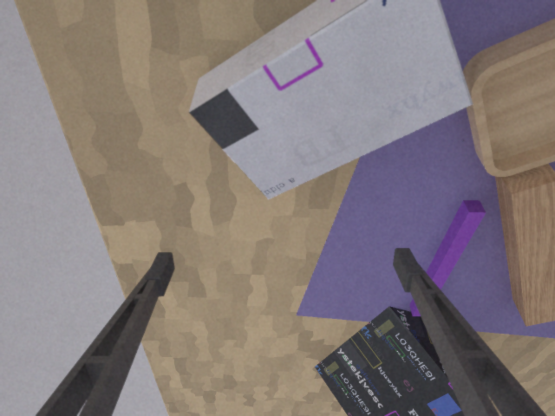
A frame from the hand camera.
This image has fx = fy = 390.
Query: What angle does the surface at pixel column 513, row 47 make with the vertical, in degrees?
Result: 0 degrees
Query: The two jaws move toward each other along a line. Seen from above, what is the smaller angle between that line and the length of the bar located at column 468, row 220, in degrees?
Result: 87 degrees
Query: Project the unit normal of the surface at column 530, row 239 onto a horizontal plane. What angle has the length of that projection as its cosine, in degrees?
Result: 90 degrees
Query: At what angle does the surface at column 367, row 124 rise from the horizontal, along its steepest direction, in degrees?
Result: 0 degrees
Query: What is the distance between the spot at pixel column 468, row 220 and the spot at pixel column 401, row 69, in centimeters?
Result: 11.0 cm
